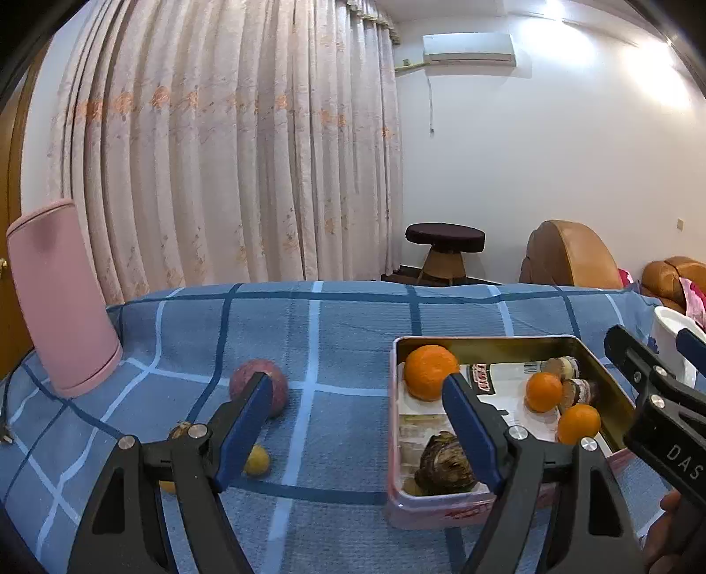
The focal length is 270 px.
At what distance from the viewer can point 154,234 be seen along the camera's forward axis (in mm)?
764

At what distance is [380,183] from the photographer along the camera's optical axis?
6.658ft

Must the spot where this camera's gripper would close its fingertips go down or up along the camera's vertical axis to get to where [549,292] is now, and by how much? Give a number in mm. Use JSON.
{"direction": "up", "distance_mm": 50}

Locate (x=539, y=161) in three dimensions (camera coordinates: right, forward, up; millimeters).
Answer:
(1547, 1661, 1196)

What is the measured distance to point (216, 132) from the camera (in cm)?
86.2

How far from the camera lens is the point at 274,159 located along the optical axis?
111.8 centimetres

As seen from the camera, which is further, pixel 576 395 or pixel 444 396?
pixel 576 395

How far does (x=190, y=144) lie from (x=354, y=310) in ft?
3.354

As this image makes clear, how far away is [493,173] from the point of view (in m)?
1.933

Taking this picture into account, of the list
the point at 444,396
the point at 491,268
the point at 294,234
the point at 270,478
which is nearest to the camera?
the point at 444,396

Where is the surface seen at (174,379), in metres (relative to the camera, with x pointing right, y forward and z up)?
(-0.201, 0.244, -0.083)

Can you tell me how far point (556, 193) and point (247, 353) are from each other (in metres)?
2.514

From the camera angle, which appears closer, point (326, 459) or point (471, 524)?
point (471, 524)

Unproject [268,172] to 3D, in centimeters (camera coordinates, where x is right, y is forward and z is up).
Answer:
(-42.1, 115.9, 63.5)

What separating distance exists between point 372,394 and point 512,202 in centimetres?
238.9

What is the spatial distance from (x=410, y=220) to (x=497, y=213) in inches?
32.90

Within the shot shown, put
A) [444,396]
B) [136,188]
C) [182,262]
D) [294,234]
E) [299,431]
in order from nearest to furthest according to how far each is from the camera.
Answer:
[444,396], [299,431], [136,188], [182,262], [294,234]

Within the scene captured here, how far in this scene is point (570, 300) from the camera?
27.2cm

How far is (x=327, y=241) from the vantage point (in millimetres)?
1674

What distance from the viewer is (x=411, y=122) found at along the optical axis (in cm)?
206.1

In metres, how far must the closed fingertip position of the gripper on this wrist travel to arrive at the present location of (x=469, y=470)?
0.096

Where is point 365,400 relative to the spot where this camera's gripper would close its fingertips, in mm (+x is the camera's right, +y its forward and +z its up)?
(9, 99, -50)

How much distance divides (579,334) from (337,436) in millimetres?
304

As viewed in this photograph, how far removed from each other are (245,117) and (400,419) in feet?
4.286

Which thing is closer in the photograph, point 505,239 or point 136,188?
point 136,188

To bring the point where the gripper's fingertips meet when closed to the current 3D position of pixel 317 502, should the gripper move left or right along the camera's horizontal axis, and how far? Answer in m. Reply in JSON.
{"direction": "left", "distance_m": 0.024}

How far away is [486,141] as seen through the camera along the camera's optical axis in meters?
1.835
